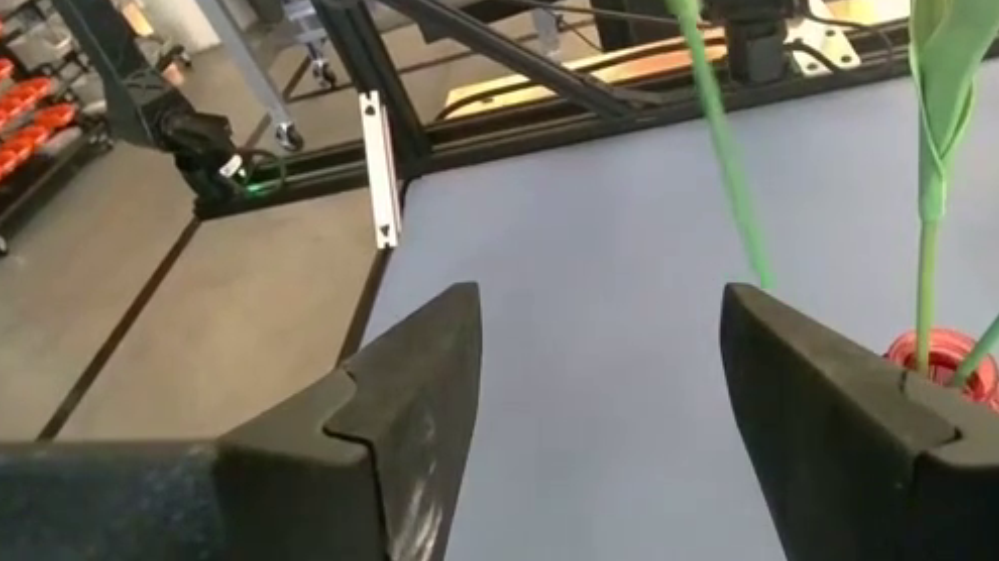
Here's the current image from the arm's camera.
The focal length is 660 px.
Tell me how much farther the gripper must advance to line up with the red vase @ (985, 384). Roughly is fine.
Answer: about 4 in
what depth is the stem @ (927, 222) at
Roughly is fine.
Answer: about 8 in
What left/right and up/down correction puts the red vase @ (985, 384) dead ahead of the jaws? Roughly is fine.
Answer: right by 6 in, down by 3 in
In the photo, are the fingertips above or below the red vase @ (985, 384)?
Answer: above
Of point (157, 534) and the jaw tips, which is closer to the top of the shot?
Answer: the jaw tips
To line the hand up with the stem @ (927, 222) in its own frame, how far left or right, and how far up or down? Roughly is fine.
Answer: right by 4 in, down by 1 in
